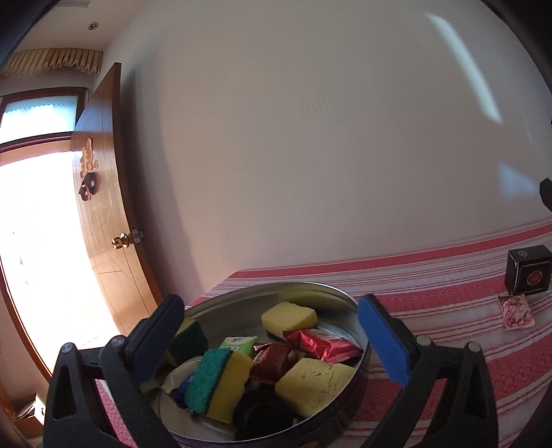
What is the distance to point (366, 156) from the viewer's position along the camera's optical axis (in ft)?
1.445

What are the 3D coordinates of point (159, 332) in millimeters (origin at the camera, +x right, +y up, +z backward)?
(-49, -43, -78)

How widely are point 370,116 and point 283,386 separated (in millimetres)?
540

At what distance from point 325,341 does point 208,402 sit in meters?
0.136

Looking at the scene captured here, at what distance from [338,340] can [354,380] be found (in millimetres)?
93

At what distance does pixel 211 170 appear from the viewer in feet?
2.098

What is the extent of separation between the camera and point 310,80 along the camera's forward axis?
43.6 centimetres

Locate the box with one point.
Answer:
[528,272]

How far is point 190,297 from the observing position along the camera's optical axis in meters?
0.849

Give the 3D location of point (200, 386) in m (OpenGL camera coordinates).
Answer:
(-0.062, -0.136, -0.148)

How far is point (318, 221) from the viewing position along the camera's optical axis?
538 millimetres

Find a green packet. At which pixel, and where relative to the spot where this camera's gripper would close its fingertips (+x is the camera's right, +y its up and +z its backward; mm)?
(238, 345), offset (-39, -103, -108)

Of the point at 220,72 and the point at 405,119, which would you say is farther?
the point at 220,72

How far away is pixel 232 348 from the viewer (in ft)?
0.758

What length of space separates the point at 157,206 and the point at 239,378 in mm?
830

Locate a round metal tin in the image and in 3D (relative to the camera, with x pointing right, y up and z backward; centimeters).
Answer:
(311, 288), at (5.7, -7.4, -28.5)

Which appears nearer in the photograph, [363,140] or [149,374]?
[149,374]

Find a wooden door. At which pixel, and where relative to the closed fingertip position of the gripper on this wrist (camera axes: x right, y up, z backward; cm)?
(104, 221), offset (-82.0, 10.6, -67.9)

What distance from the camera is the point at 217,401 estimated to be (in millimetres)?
133

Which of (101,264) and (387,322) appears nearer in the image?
(387,322)

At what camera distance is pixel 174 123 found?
0.664 m
